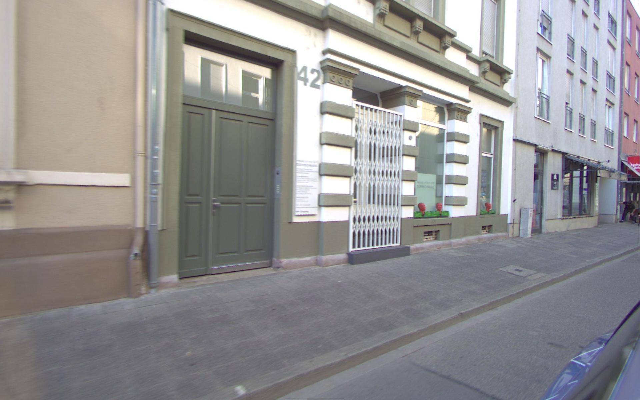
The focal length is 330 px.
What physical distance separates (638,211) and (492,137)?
16544 mm

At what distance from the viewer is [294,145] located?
5.57 metres

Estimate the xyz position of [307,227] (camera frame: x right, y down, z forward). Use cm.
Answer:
(-15, 52, 580)

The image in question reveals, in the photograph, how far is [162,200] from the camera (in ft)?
14.4

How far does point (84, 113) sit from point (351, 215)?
4386 millimetres

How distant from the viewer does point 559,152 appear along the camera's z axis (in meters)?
13.0

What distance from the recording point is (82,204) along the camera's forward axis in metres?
3.88

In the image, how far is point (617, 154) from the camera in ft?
60.4

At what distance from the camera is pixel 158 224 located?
4.37m

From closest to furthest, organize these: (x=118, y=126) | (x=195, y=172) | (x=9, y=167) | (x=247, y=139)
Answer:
(x=9, y=167), (x=118, y=126), (x=195, y=172), (x=247, y=139)

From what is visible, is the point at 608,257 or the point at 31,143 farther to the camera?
the point at 608,257

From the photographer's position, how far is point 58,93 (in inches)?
146

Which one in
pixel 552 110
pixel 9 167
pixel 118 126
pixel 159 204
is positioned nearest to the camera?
pixel 9 167

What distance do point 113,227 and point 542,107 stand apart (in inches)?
571

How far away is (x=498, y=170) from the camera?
1021 cm

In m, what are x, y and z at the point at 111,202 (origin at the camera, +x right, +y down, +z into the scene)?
(-2.51, 0.08, 4.08)

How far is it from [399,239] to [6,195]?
6.32 m

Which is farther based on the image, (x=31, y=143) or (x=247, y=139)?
(x=247, y=139)

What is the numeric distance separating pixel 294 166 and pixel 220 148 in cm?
124

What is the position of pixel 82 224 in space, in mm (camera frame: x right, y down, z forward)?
(-2730, 317, 3874)

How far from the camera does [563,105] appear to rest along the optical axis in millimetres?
13275

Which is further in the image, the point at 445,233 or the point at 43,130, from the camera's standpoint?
the point at 445,233

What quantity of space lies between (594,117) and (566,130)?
13.6ft
